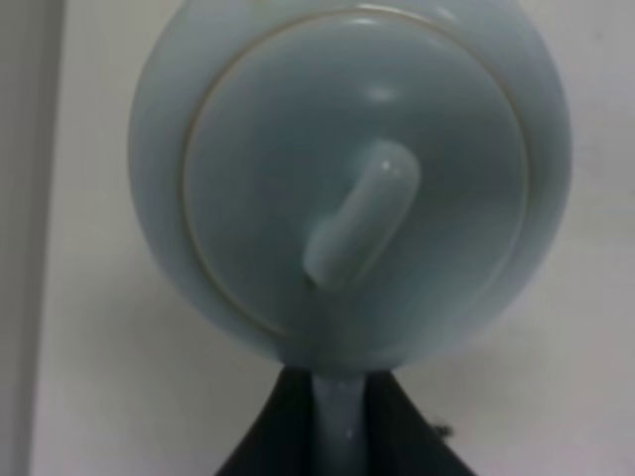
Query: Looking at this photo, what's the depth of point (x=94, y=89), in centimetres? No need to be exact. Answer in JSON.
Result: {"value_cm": 31}
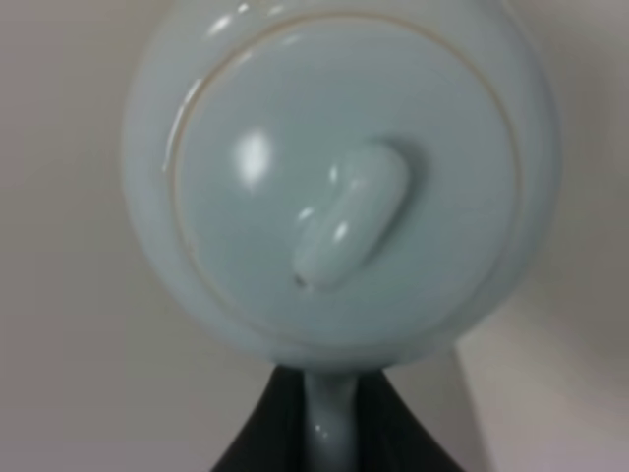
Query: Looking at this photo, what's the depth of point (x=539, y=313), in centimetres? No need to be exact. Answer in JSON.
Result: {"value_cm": 23}
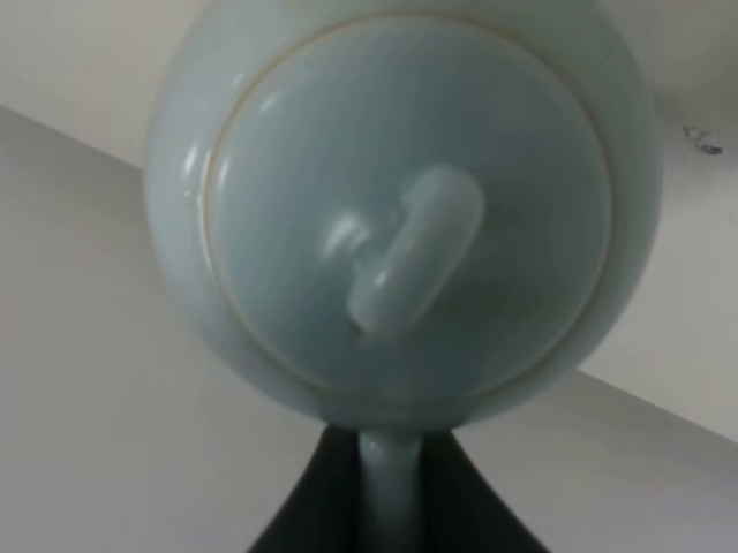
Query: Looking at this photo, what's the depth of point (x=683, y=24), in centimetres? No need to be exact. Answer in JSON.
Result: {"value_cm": 18}
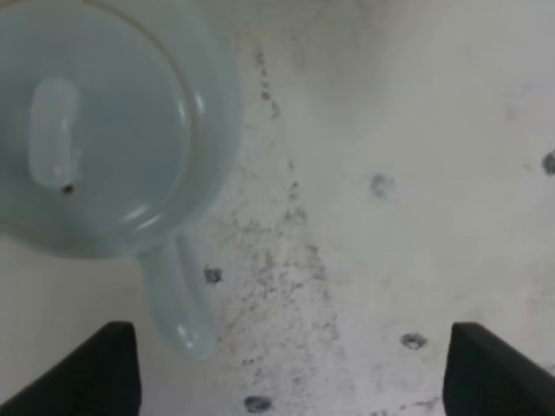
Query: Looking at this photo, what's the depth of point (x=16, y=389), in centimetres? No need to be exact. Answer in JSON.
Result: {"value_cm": 20}
